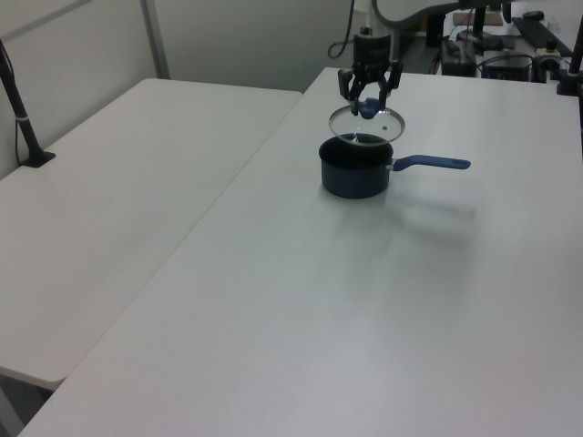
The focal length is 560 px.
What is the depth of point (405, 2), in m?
0.92
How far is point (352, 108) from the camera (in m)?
1.21
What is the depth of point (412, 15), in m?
0.93
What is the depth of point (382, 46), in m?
1.10
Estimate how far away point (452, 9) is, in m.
0.91
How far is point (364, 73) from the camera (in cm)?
115.4
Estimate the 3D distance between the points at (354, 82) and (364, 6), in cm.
17.3
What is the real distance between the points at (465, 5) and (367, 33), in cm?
22.6
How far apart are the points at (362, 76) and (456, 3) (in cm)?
29.1
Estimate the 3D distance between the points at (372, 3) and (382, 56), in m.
0.17
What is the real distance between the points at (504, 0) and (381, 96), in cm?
38.0
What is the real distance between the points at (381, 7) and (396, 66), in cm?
24.3
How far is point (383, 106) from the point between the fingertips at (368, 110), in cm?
3.3
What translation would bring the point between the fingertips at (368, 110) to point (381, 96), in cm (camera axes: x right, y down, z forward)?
2.7, -3.0, -0.9
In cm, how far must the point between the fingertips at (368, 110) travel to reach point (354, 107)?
4.2
